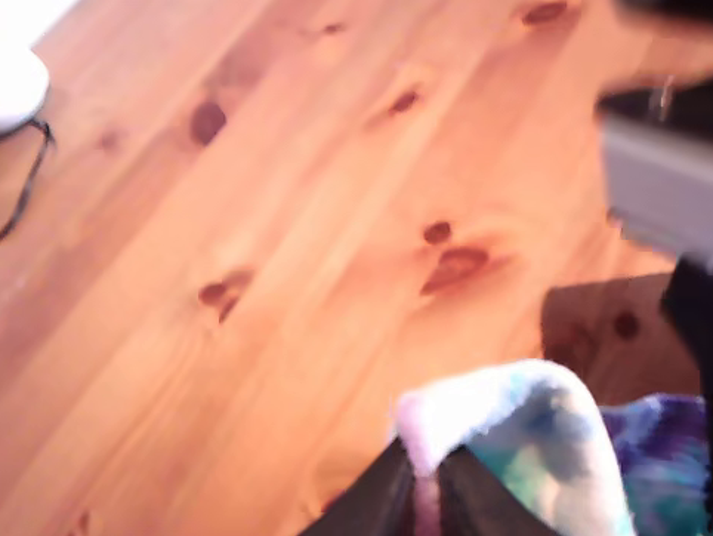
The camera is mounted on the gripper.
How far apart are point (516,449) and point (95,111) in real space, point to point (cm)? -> It comes to 46.1cm.
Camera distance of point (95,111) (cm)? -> Its depth is about 50.7cm.
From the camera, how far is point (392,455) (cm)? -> Estimated at 11.6cm.
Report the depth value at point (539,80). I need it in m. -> I'd say 0.402m.
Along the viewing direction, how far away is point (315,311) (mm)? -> About 354mm from the camera.
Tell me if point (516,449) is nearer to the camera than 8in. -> yes
